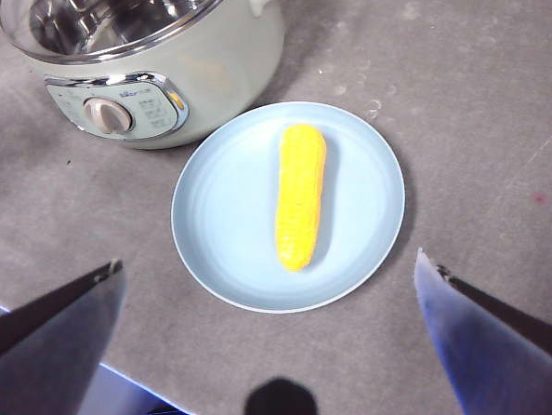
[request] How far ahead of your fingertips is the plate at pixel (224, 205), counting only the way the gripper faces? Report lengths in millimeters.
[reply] 238 millimeters forward.
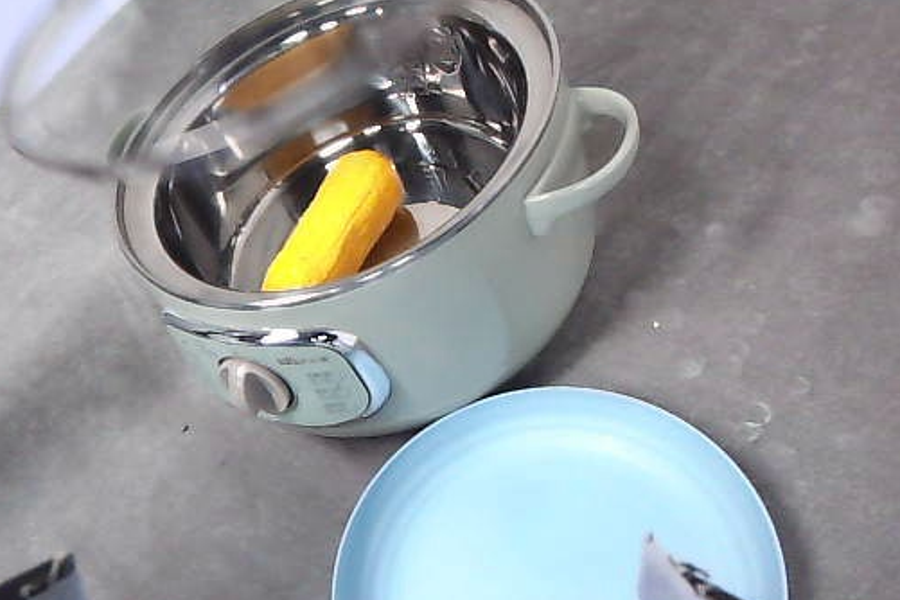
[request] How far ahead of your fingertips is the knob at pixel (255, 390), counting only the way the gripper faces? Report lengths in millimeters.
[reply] 260 millimeters forward.
